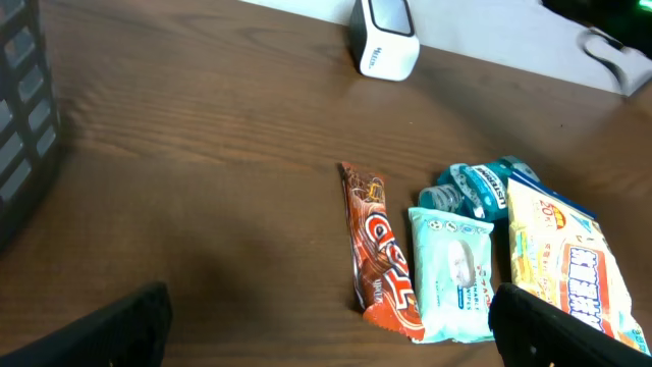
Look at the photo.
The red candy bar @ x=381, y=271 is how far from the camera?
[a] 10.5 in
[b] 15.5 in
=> a
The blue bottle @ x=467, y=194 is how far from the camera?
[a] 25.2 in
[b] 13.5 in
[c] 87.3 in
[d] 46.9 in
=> b
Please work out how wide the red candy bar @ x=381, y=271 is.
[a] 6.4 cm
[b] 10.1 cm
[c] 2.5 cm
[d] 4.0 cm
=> d
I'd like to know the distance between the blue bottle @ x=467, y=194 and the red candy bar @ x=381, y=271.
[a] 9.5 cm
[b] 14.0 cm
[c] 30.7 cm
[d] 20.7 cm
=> b
